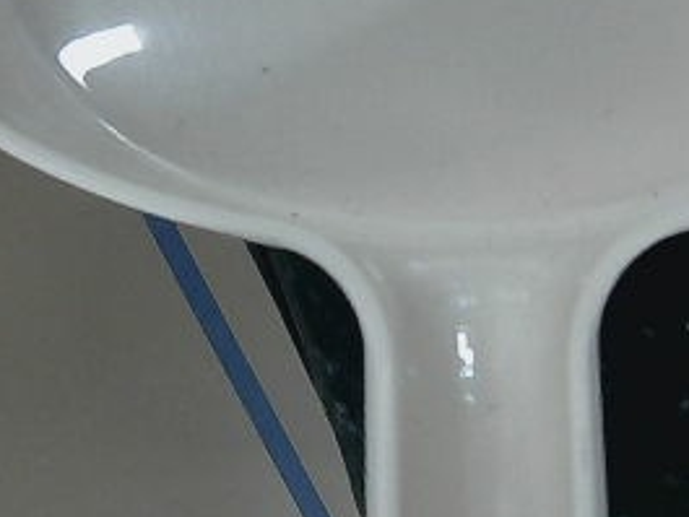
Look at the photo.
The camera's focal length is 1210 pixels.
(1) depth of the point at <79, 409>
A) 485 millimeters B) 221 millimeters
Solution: A) 485 millimeters
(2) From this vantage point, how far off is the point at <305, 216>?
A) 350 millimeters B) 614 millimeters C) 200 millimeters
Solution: C) 200 millimeters
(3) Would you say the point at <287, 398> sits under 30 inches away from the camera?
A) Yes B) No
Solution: A) Yes
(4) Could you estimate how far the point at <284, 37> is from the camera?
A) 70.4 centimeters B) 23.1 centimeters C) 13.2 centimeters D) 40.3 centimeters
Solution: B) 23.1 centimeters
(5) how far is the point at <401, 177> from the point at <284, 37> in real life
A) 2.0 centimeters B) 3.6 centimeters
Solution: B) 3.6 centimeters
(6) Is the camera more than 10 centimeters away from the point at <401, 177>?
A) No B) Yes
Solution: B) Yes
